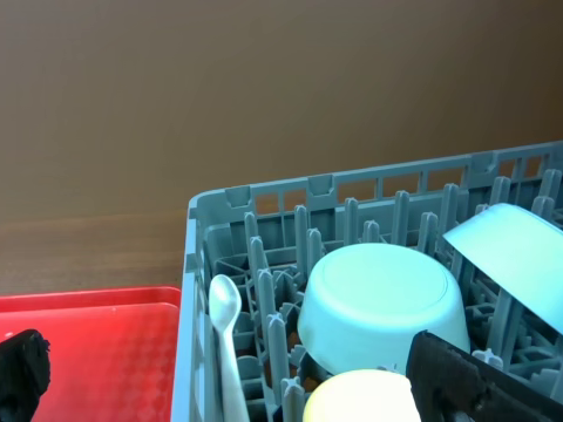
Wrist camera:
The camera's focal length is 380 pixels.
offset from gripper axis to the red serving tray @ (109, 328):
left 12.4 cm, down 20.5 cm
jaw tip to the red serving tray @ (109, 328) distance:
33.5 cm
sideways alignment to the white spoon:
left 0.4 cm
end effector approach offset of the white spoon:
19.1 cm
